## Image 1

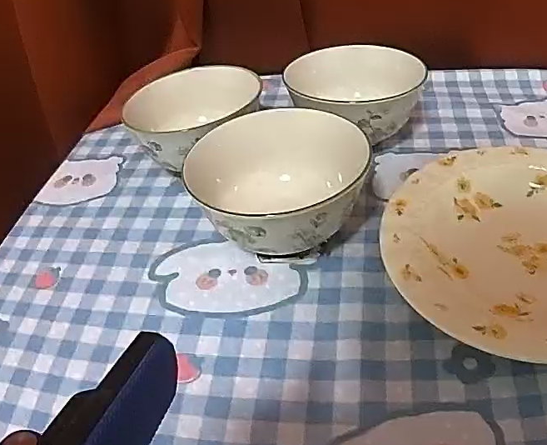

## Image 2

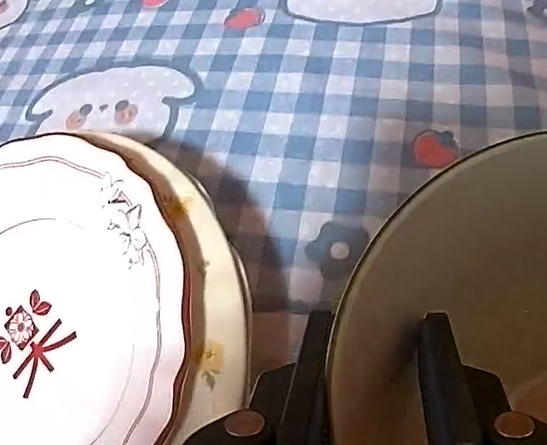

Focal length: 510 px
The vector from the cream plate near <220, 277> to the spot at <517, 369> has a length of 10.7 centimetres.
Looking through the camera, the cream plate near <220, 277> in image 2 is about 18.7 centimetres away.
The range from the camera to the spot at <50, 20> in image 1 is 53.7 centimetres.
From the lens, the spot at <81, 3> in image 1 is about 55.8 centimetres away.
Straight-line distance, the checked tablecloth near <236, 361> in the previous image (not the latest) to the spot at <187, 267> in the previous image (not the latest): 9.4 centimetres.
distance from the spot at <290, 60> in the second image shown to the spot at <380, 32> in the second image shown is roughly 5.7 centimetres
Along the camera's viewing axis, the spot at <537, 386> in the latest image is 12.7 centimetres out.
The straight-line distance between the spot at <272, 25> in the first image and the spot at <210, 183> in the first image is 27.9 centimetres.
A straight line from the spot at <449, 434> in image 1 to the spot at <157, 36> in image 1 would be 58.2 centimetres long.
